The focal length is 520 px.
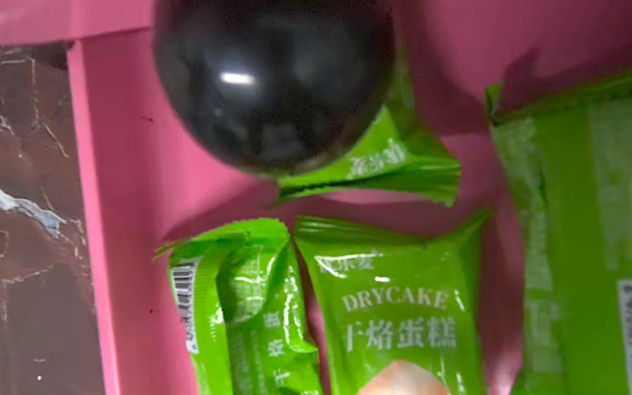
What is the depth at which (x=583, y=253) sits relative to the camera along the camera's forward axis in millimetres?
110

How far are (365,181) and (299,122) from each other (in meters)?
0.066

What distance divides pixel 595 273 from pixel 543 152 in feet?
0.085

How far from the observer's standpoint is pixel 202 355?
148mm

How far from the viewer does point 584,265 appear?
109 mm

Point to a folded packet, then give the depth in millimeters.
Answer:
[248, 350], 151 millimeters

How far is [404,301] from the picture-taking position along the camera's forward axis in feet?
0.434

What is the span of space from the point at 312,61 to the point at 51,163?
0.596 ft

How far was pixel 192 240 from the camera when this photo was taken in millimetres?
152

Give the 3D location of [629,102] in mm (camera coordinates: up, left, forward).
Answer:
(17, -63, 109)

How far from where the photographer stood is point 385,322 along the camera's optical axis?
0.134m

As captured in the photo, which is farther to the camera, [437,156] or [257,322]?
[257,322]

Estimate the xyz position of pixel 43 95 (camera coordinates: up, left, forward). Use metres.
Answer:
(0.037, 0.108, 0.211)

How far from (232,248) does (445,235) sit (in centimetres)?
5.8

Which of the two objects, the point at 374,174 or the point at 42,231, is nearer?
the point at 374,174

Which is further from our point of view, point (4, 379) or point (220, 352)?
point (4, 379)

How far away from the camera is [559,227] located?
0.365 feet

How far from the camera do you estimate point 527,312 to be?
0.380ft
